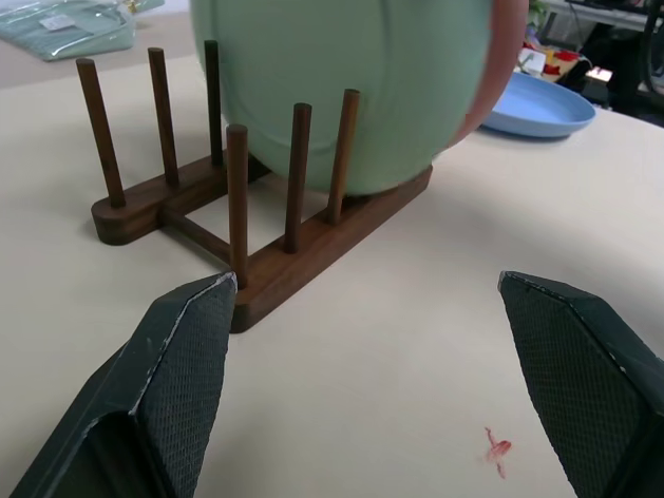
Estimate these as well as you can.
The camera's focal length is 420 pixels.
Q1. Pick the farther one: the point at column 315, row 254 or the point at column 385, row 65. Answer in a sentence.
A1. Measured from the camera, the farther of the point at column 315, row 254 and the point at column 385, row 65 is the point at column 315, row 254.

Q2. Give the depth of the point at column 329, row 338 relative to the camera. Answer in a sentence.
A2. The distance between the camera and the point at column 329, row 338 comes out to 20.8 cm.

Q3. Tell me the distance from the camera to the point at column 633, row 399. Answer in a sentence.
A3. The range from the camera to the point at column 633, row 399 is 6.0 cm.

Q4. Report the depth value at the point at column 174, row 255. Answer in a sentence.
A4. Relative to the camera, the point at column 174, row 255 sits at a depth of 23.8 cm.

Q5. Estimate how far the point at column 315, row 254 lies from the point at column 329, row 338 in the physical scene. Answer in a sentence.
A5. From the point at column 329, row 338 to the point at column 315, row 254 it is 4.8 cm.

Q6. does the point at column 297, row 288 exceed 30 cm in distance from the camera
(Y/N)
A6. N

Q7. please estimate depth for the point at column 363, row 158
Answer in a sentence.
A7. The range from the camera to the point at column 363, row 158 is 23.0 cm.

